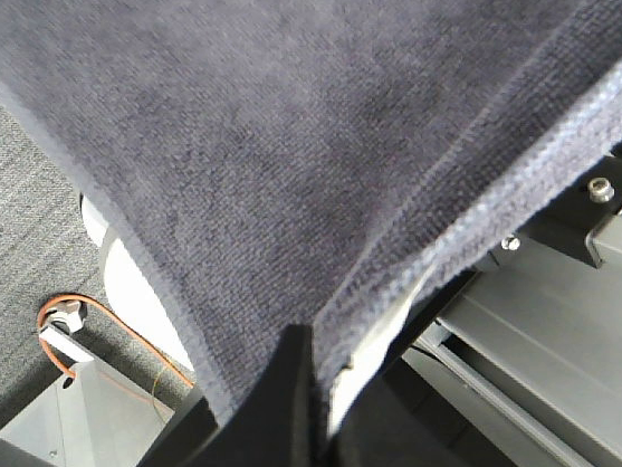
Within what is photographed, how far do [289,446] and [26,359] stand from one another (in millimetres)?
1022

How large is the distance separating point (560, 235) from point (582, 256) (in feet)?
0.043

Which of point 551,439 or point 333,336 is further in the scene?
point 551,439

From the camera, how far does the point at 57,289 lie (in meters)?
0.939

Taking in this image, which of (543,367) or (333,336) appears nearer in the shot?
(333,336)

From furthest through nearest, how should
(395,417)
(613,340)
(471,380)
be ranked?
(471,380) > (613,340) > (395,417)

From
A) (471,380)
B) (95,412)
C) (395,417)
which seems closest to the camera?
(395,417)

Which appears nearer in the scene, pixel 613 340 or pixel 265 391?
pixel 265 391

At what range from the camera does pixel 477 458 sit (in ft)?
1.059

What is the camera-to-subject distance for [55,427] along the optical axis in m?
0.851

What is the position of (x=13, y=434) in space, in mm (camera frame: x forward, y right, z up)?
(889, -470, -317)

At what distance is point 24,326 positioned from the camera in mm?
937

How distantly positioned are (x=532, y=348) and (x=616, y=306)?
0.052 meters

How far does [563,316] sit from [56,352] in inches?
33.67

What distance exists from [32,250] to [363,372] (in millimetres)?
927

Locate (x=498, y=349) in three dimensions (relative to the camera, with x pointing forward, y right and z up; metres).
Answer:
(0.346, 0.117, -0.072)

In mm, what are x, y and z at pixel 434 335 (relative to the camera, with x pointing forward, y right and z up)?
(397, 89, -73)

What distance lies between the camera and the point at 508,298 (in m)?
0.357

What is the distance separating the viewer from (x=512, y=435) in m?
0.349

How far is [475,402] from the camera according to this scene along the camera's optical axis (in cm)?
38.3

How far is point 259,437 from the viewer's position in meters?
0.076

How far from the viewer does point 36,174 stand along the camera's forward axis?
856 millimetres

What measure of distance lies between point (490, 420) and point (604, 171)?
0.639 ft
